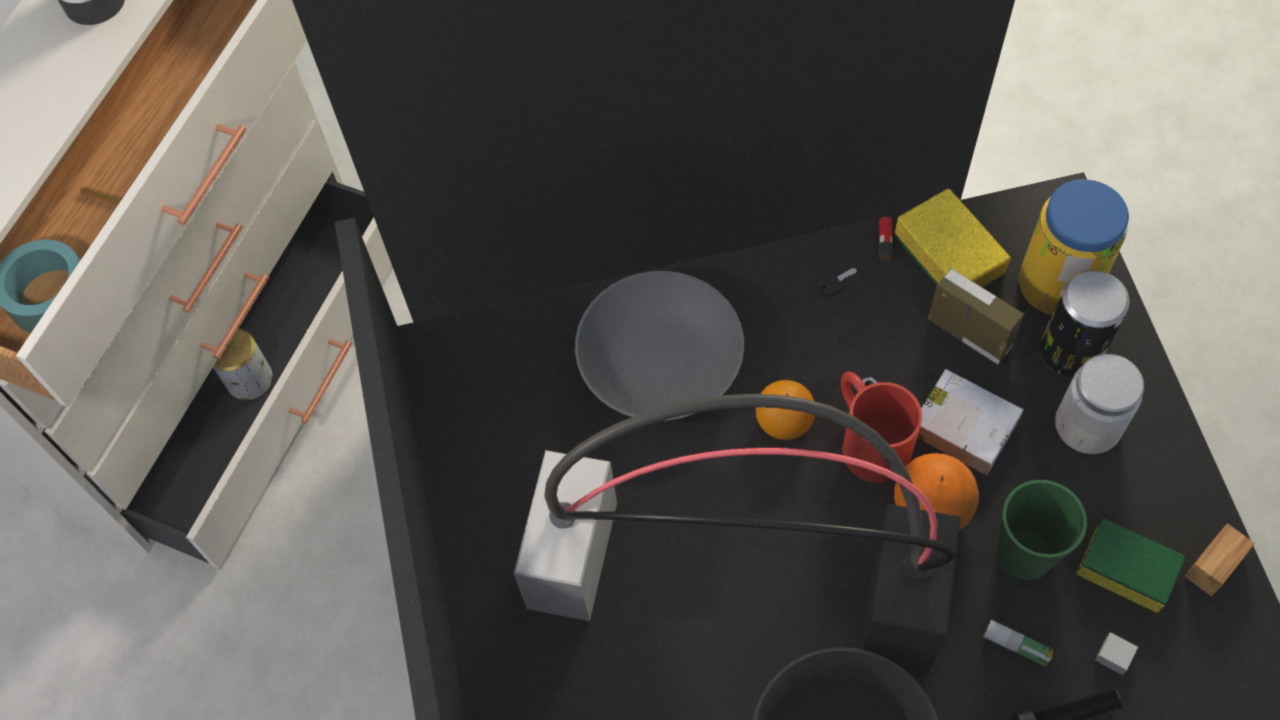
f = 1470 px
Query: camera to the battery near (1018, 643) distance pls
Give it in meters.
Result: 1.42 m
Query: Does the gap between the lens and the surface at (236, 367) exceed 3 m?
Result: No
Query: 2.4 m — is the mug near (884, 417) closer than that to the camera?
Result: Yes
Query: Straight-line distance, the bowl near (658, 342) to the battery near (1018, 643), in meters?
Result: 0.49 m
Query: Depth reading at the surface at (862, 54), in meters?
Result: 1.83 m
Query: depth from camera for the bowl near (658, 342)
Give it in meters.
Result: 1.60 m
